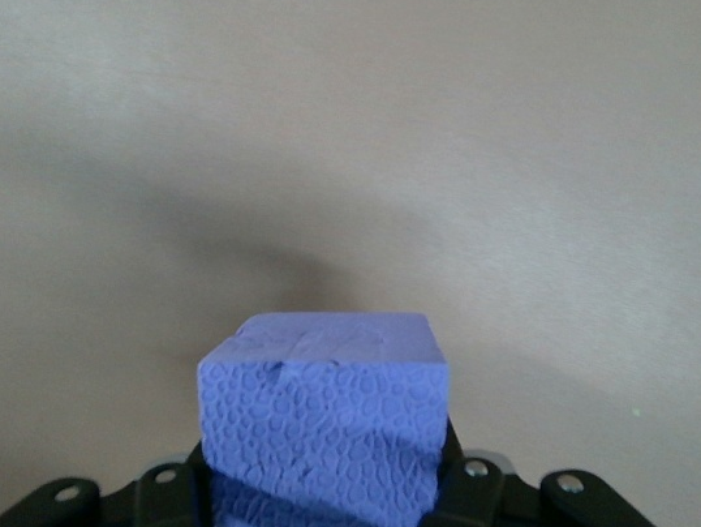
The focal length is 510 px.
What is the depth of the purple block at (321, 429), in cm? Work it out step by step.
True size ≈ 5.4 cm
Edges: (202, 429), (444, 429)
Size in the image = 444 - 202 = 242 px
Depth = focal length · true size / size in the image = 510 · 5.4 / 242 = 11.4 cm
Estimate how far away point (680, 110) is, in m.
0.25
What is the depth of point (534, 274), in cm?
25.3
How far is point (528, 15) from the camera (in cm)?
25.1
